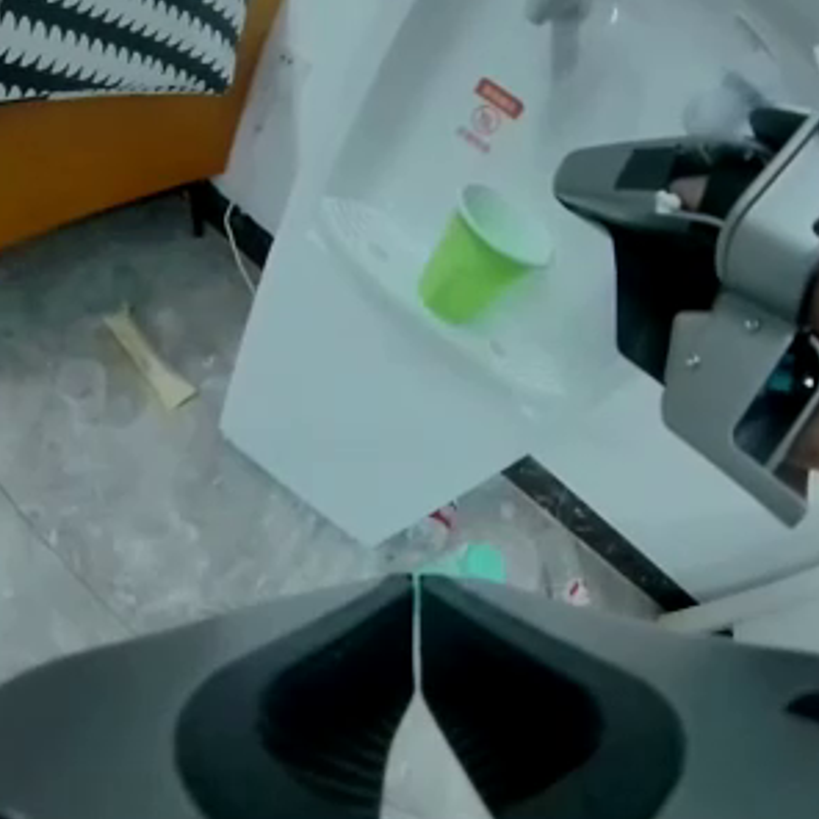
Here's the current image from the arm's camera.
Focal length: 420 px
(1) Tell me the actual length of the green cup.
Solution: Looks like 87 millimetres.
(2) How wide is the green cup, so I know how far to open the claw?
Solution: Roughly 51 millimetres.
(3) Distance of the green cup from the lens?
Solution: About 222 millimetres from the camera.
